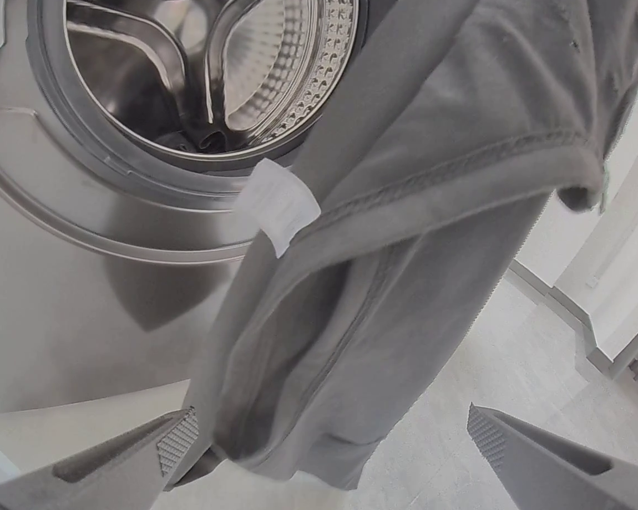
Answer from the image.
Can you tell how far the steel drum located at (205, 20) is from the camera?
~352 millimetres
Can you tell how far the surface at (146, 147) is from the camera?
~242 millimetres
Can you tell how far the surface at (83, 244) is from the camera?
~198 millimetres
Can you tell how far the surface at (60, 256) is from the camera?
~189 millimetres
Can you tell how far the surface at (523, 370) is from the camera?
~824 millimetres
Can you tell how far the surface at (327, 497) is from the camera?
~323 millimetres
